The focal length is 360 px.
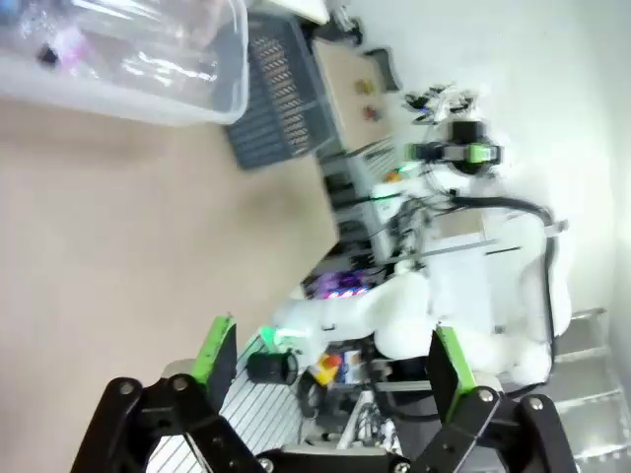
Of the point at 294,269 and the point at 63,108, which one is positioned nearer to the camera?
the point at 63,108

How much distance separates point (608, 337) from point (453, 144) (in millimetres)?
3949

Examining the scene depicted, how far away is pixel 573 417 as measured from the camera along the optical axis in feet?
7.926

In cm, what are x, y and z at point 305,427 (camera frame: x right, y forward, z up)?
(-3.1, 97.8, -55.8)

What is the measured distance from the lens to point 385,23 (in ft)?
9.214

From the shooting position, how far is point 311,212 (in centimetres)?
92.9

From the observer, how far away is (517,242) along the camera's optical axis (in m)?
2.984

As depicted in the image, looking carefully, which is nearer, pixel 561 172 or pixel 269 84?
pixel 269 84

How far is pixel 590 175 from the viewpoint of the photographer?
8.395ft

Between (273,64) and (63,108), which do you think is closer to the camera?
(63,108)

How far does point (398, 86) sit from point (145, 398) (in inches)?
127.37

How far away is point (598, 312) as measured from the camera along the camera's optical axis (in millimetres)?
2916

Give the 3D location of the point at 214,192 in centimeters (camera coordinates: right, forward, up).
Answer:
(-18.1, 62.1, 8.8)

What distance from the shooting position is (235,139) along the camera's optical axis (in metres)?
0.664

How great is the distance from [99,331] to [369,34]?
3328 millimetres

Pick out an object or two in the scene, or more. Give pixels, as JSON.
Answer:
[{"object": "dark grey lattice basket", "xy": [281, 94]}, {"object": "clear tub", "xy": [149, 69]}]

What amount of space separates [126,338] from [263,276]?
0.329 metres

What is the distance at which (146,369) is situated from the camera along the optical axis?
1.425ft
